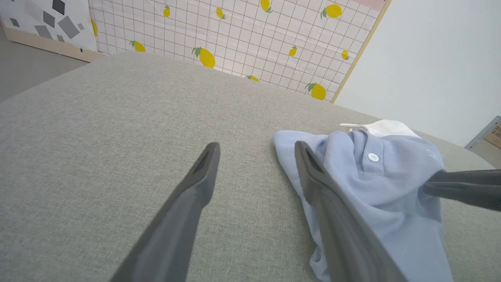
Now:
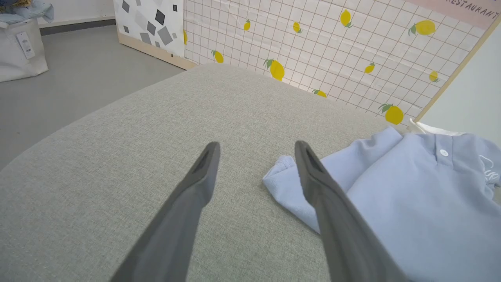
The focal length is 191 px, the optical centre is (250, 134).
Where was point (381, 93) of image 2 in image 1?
[305, 74]
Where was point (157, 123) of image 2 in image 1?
[48, 124]
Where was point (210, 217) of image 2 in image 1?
[123, 217]
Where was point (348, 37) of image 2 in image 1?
[270, 22]
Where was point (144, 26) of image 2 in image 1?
[39, 17]
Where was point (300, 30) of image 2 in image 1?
[223, 16]
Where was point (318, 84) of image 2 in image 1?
[250, 70]
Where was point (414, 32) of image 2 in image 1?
[325, 15]
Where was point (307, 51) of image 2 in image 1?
[234, 37]
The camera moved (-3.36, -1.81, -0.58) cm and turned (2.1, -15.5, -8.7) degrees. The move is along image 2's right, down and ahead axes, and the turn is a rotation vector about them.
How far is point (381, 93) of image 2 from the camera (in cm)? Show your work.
Match in image 1: (305, 74)
Lens distortion: small
Without the rotation = (305, 74) rotated by (-2.1, 15.5, 8.7) degrees = (376, 88)
Shift in x = 376 - 381 = -5 px, too small to triangulate
Estimated depth ≈ 83.3 cm
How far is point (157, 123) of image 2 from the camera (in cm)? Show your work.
Match in image 1: (48, 124)
Lens distortion: too large to triangulate
Estimated depth ≈ 27.4 cm
